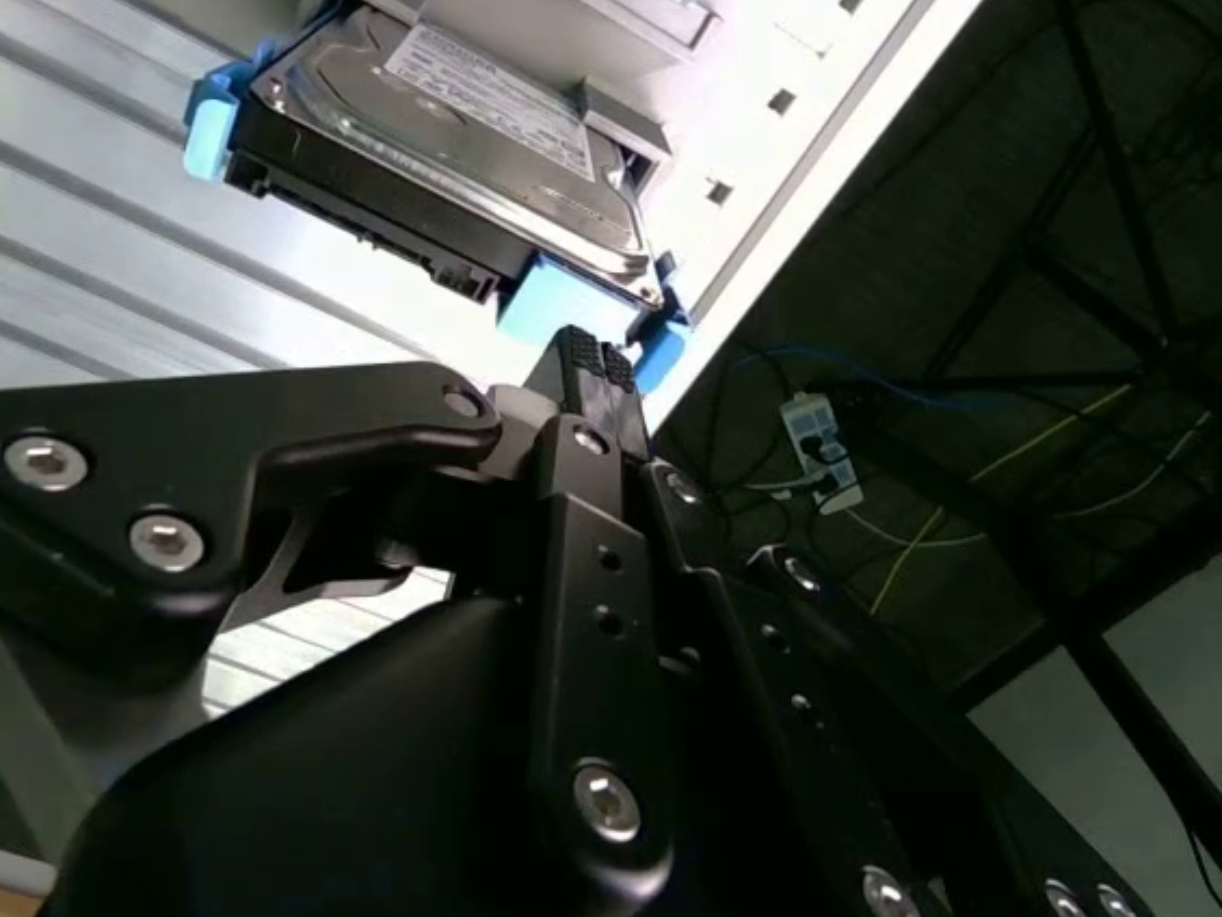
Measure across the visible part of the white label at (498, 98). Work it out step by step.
Physical size: about 6.0 cm
Opposite edges: (401, 45), (587, 147)
Size in the image = sqrt((587 - 401)^2 + (147 - 45)^2) = 212 px
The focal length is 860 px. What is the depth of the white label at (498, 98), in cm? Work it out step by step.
Distance = focal length * physical size / size in the image = 860 * 6.0 / 212 = 24.3 cm
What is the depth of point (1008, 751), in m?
1.612
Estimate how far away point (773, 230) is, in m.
0.344
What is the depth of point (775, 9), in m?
0.294
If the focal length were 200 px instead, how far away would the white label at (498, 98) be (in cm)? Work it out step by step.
Distance = focal length * physical size / size in the image = 200 * 6.0 / 212 = 5.7 cm
